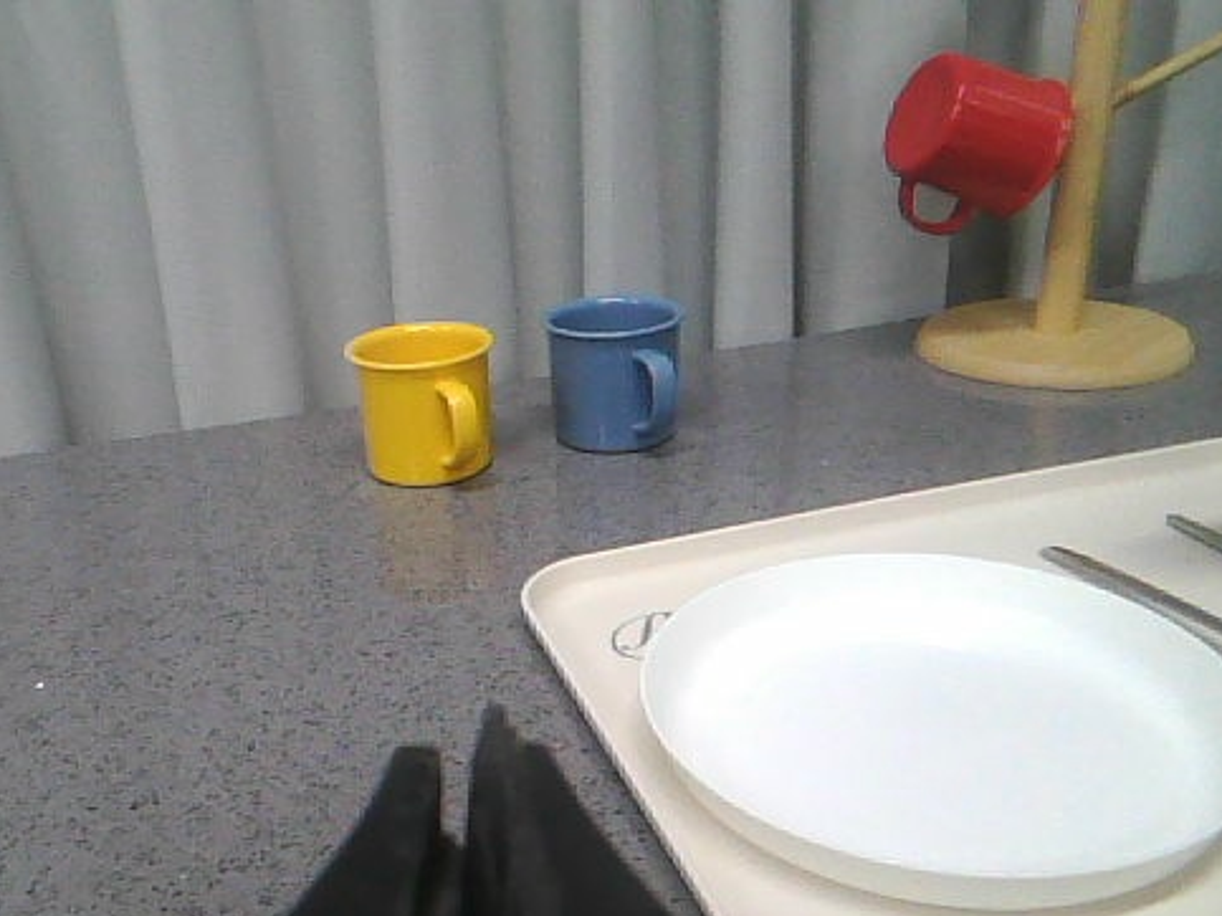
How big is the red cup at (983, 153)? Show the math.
Actual size ≈ 9.0 cm
Edge pixels: (889, 127), (1052, 173)
Apparent size = √((1052 − 889)² + (173 − 127)²) = 169 px
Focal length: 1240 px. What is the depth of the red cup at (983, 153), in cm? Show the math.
Distance = focal length × actual size ÷ apparent size = 1240 × 9.0 ÷ 169 = 66.0 cm
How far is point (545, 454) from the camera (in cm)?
67.1
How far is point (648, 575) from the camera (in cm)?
52.4
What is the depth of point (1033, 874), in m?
0.321
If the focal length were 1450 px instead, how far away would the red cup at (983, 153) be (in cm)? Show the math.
Distance = focal length × actual size ÷ apparent size = 1450 × 9.0 ÷ 169 = 77.2 cm
